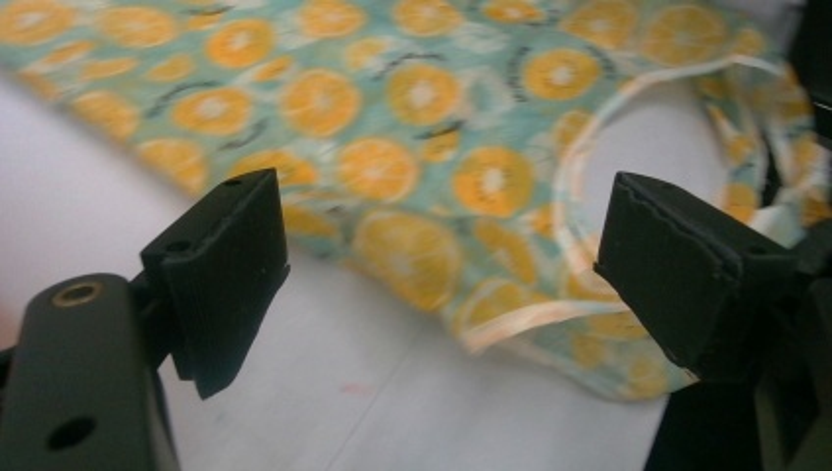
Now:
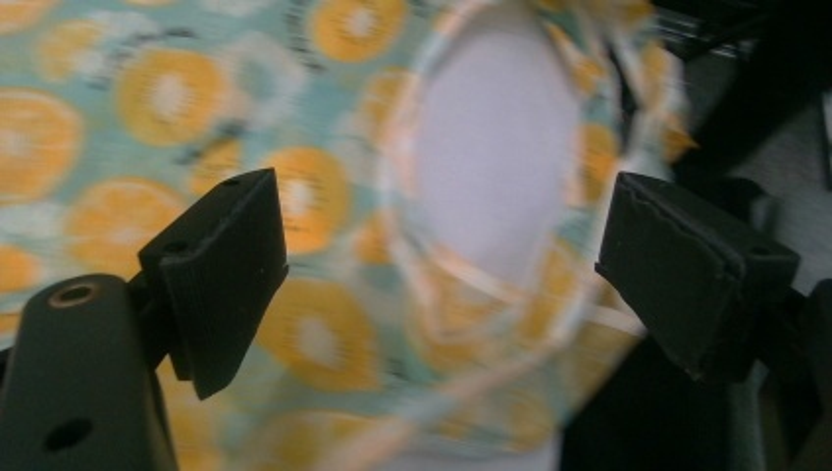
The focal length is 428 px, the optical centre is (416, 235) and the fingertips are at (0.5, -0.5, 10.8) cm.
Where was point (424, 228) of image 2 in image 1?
[584, 223]
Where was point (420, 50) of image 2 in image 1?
[605, 102]
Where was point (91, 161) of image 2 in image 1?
[362, 123]
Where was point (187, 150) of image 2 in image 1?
[424, 130]
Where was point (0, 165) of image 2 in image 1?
[310, 113]
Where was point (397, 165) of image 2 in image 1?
[570, 177]
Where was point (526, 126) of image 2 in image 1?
[678, 174]
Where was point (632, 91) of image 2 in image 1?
[779, 171]
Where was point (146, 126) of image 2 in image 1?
[400, 109]
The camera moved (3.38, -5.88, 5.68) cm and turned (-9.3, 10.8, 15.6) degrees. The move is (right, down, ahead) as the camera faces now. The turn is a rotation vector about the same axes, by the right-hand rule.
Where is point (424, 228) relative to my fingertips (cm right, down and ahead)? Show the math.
Match in image 1: (584, 223)
Lens distortion: small
Without the rotation = (584, 223) rotated by (9.3, -10.8, -15.6) degrees = (482, 122)
Disparity in y = 122 - 228 = -106 px
Pixels from centre = 122 - 235 = -113 px
Depth = (focal length · move down - pixels from centre · move ahead) / disparity = (428 · (-5.88) - (-113) · 5.68) / (-106) = (-2516.64 - (-641.84)) / (-106) = -1874.8 / (-106) = 17.7 cm
Right of the camera = (x - centre x) · depth / focal length = (424 - 416) · 17.7 / 428 = 0.3 cm
Down from the camera = (y - centre y) · depth / focal length = (228 - 235) · 17.7 / 428 = -0.3 cm
From the fingertips = (right, down, depth) - fingertips = (0.3, -0.3, 17.7) - (0.5, -0.5, 10.8) = (-0.2, 0.2, 6.9) cm
Between the fingers? no
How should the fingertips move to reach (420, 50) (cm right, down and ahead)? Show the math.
Match in image 1: (605, 102)
Lens distortion: small
Without the rotation = (605, 102) rotated by (9.3, -10.8, -15.6) degrees = (474, -5)
Disparity in y = -5 - 50 = -55 px
Pixels from centre = -5 - 235 = -240 px
Depth = (focal length · move down - pixels from centre · move ahead) / disparity = (428 · (-5.88) - (-240) · 5.68) / (-55) = (-2516.64 - (-1363.2)) / (-55) = -1153.44 / (-55) = 21.0 cm
Right of the camera = (x - centre x) · depth / focal length = (420 - 416) · 21.0 / 428 = 0.2 cm
Down from the camera = (y - centre y) · depth / focal length = (50 - 235) · 21.0 / 428 = -9.1 cm
From the fingertips = (right, down, depth) - fingertips = (0.2, -9.1, 21.0) - (0.5, -0.5, 10.8) = (-0.3, -8.6, 10.2) cm
Between the fingers? no
